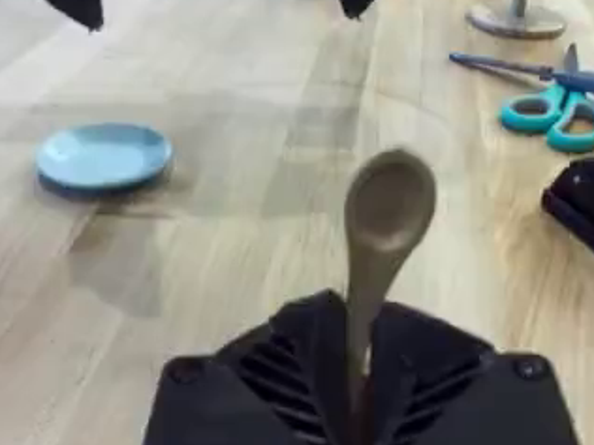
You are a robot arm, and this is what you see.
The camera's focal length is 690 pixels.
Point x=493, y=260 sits 0.375 metres from the camera.
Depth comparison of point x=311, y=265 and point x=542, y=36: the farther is point x=542, y=36.
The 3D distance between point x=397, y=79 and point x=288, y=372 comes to 0.458 metres.
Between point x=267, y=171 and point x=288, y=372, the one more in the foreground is point x=288, y=372.
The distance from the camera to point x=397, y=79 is 0.573 metres.
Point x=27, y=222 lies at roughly 0.392 metres from the camera.
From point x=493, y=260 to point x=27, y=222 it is 0.258 metres.
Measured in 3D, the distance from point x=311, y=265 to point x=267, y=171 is 0.099 metres.
